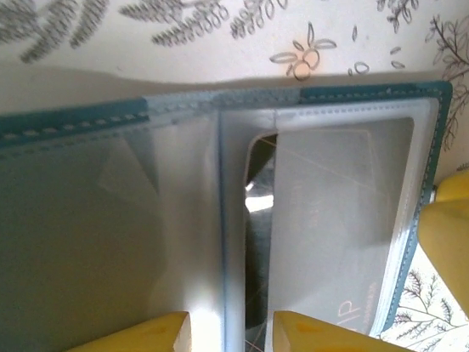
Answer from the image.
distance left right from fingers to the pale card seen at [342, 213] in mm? right 32 mm
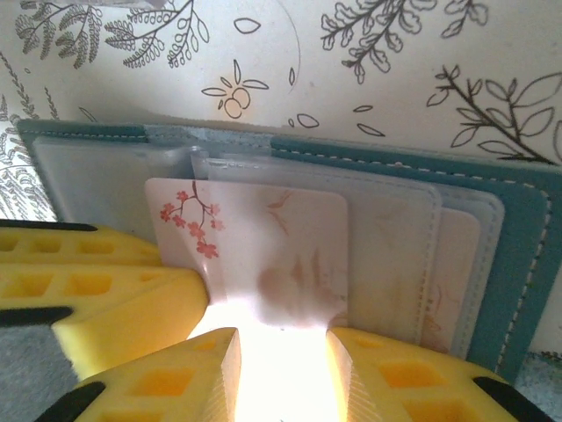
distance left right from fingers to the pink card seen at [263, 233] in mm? left 6 mm
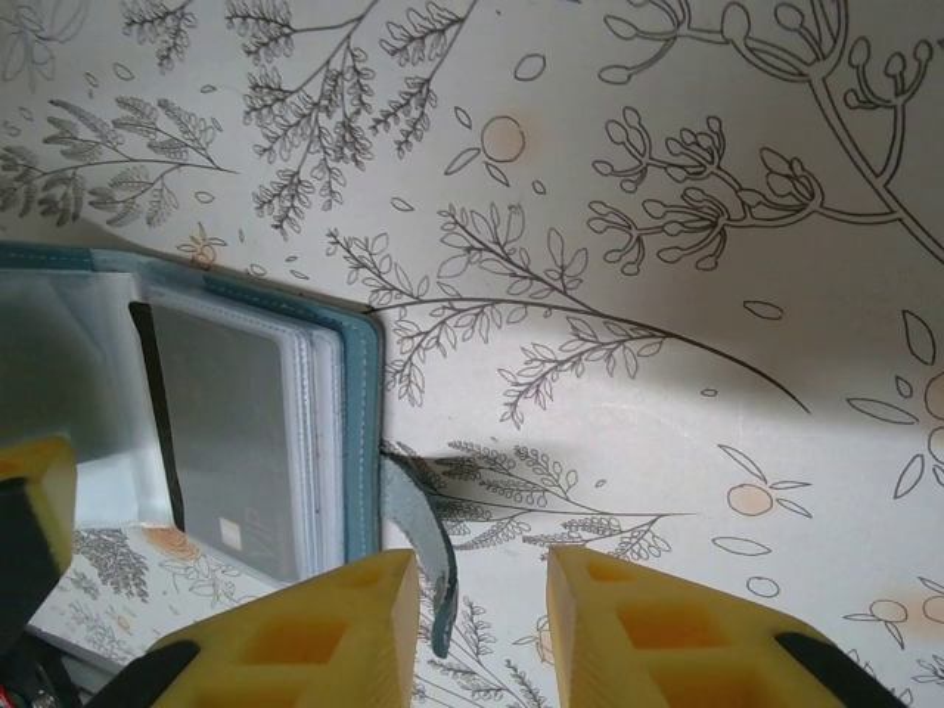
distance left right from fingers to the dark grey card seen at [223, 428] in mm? left 75 mm
